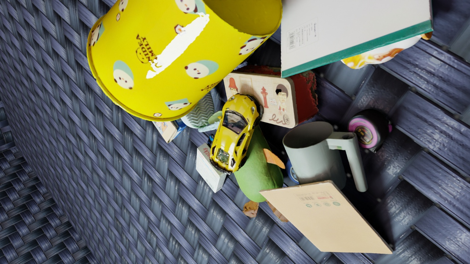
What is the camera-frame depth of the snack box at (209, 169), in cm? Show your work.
Edge pixels: (196, 149), (222, 188)
Actual size across the line of sight ~ 11.2 cm
Size in pixels = sqrt((222 - 196)**2 + (188 - 149)**2) = 47 px
Focal length ~ 340 px
Depth = focal length * actual size / size in pixels = 340 * 11.2 / 47 = 81.0 cm
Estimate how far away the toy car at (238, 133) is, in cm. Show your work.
Edge pixels: (245, 94), (217, 169)
Actual size across the line of sight ~ 14.1 cm
Size in pixels = sqrt((245 - 217)**2 + (169 - 94)**2) = 80 px
Depth = focal length * actual size / size in pixels = 340 * 14.1 / 80 = 59.9 cm
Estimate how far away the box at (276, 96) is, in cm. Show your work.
Edge pixels: (225, 91), (317, 101)
Actual size across the line of sight ~ 16.3 cm
Size in pixels = sqrt((317 - 225)**2 + (101 - 91)**2) = 93 px
Depth = focal length * actual size / size in pixels = 340 * 16.3 / 93 = 59.6 cm
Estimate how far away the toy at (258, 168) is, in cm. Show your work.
Edge pixels: (258, 126), (287, 221)
Actual size across the line of sight ~ 20.3 cm
Size in pixels = sqrt((287 - 258)**2 + (221 - 126)**2) = 99 px
Depth = focal length * actual size / size in pixels = 340 * 20.3 / 99 = 69.7 cm
